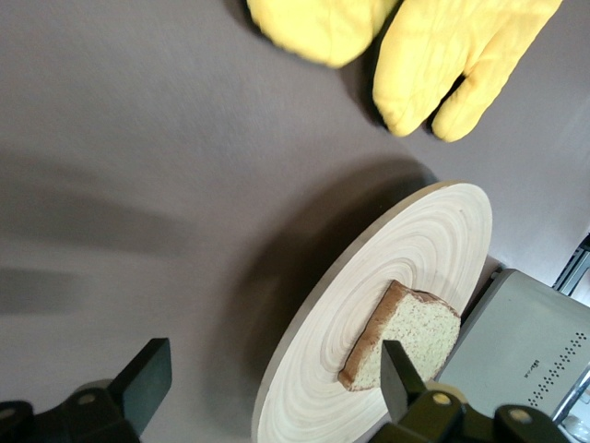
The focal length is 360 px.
- In this image, which is closer: point [570, 104] or the plate at pixel [419, 244]?
- the plate at pixel [419, 244]
- Is point [387, 93] located more distant from the camera compared to point [172, 92]? Answer yes or no.
- yes
- Give me the range from the camera to point [140, 379].
- 124 millimetres
- For this image, determine the depth of point [399, 426].
- 87 millimetres
- What depth does the camera see point [103, 371] at?
- 194 millimetres
- Guess how far point [339, 423] is from the lens.
- 386 millimetres
- How far apart, point to point, are point [172, 92] and the plate at pixel [419, 244]?
- 248 millimetres
